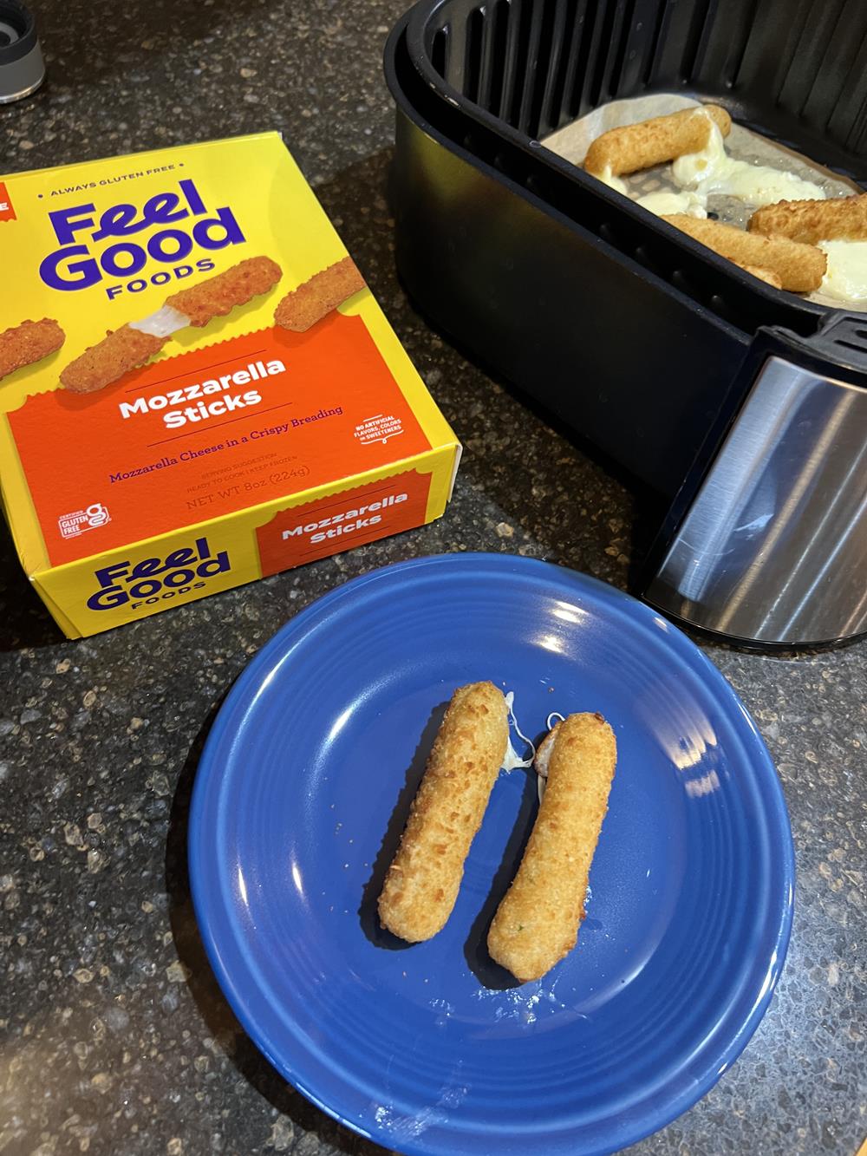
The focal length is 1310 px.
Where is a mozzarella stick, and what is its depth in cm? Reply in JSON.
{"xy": [557, 851], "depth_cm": 40.4}
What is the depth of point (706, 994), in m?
0.39
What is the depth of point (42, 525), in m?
0.41
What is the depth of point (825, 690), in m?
0.46
